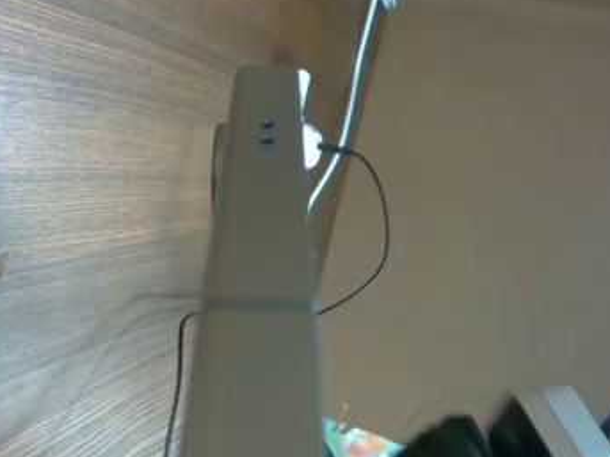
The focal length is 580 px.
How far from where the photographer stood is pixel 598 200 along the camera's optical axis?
3.030 feet

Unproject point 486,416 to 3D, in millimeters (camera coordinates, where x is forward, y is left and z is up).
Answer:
(1000, -311, -325)

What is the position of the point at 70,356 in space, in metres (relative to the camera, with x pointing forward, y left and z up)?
(0.411, 0.174, -0.095)

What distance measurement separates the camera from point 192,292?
0.58 meters

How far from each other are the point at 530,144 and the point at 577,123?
0.236ft

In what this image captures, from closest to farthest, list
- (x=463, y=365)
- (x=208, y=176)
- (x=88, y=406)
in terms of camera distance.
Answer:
(x=88, y=406)
(x=208, y=176)
(x=463, y=365)

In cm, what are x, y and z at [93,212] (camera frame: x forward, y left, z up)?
(39.3, 14.7, 1.1)

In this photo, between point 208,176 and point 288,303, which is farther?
point 208,176

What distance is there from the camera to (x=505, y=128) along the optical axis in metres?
0.95

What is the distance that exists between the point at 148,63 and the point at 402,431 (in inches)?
33.44

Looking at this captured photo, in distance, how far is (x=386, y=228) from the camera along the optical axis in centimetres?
102.2

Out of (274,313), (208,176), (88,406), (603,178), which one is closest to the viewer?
(274,313)

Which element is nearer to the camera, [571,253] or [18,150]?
[18,150]

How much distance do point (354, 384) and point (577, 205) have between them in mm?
484

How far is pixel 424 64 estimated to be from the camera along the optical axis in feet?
3.23

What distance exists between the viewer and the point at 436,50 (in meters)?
0.97

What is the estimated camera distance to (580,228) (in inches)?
36.75

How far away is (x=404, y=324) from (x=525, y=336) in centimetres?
19.7

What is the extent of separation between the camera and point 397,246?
1.02 metres

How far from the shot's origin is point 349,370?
3.490 ft

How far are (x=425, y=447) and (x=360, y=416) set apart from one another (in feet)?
2.76

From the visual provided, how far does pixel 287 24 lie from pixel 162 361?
373 millimetres

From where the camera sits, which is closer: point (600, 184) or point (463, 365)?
point (600, 184)
